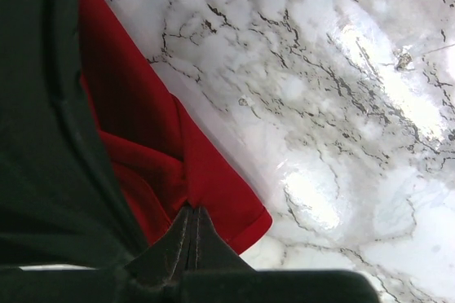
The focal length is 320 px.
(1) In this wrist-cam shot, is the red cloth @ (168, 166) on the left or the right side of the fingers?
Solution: left
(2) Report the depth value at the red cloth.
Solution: about 0.153 m
